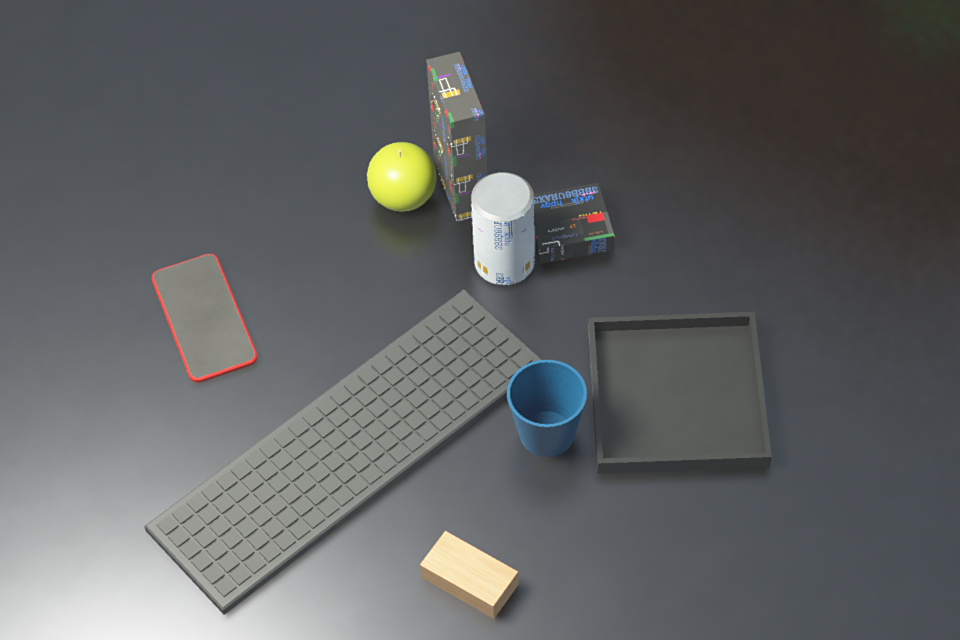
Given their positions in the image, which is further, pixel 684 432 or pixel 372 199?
pixel 372 199

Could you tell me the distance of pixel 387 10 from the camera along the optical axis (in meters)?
2.669

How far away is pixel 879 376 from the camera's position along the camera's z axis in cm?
235.1

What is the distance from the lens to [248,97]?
259.8cm

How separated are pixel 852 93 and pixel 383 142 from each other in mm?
545

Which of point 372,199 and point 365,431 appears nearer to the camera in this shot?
point 365,431

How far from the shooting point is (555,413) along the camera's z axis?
2332mm

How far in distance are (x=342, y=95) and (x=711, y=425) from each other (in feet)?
2.010

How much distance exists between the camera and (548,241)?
243.0 cm

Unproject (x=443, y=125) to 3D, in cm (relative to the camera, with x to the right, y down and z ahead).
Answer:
(-3.9, -20.9, 239.6)

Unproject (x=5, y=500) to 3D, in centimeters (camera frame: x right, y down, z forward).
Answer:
(-48.9, 18.6, 229.6)

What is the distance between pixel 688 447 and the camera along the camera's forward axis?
230.4cm

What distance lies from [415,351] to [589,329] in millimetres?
187

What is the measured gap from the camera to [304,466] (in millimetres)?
2289

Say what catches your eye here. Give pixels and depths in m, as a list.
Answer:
- tray (678, 393): 2.342 m
- block (469, 574): 2.200 m

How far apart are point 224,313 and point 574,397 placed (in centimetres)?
40.2

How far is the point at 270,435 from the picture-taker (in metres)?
2.315
